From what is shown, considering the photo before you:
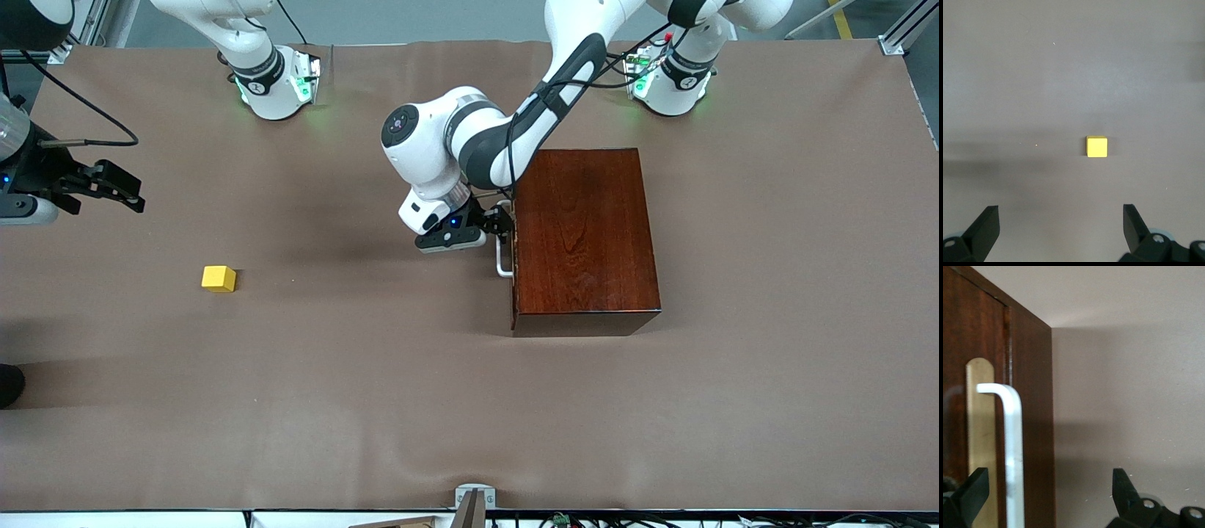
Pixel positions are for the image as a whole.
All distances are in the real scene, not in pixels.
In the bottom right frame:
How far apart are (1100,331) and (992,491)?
229mm

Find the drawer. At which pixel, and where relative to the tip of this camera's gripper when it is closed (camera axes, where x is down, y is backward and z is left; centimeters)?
(952, 403), offset (-6.0, 2.4, 6.4)

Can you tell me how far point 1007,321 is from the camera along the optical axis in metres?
0.200

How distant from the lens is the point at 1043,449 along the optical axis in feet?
0.894

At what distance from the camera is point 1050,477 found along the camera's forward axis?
29.5cm

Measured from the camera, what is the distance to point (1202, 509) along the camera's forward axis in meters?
0.101

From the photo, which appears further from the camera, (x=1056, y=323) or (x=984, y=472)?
(x=1056, y=323)

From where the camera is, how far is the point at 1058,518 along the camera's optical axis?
30.8 centimetres

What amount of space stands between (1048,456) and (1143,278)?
0.263 metres

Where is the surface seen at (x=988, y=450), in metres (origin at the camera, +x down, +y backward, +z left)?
(0.044, -0.167, 0.069)

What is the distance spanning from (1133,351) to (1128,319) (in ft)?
0.142

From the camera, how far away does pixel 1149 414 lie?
10.61 inches

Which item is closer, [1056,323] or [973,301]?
[973,301]

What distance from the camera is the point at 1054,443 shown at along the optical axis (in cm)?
31.0

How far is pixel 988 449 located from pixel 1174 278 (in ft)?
0.923

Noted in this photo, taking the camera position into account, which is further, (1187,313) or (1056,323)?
(1056,323)

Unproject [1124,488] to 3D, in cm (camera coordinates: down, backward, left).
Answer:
(5.3, -12.4, -2.9)

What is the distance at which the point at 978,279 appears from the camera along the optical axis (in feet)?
0.542

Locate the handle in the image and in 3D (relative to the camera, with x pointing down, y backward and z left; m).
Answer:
[1012,445], at (0.035, -0.149, 0.044)
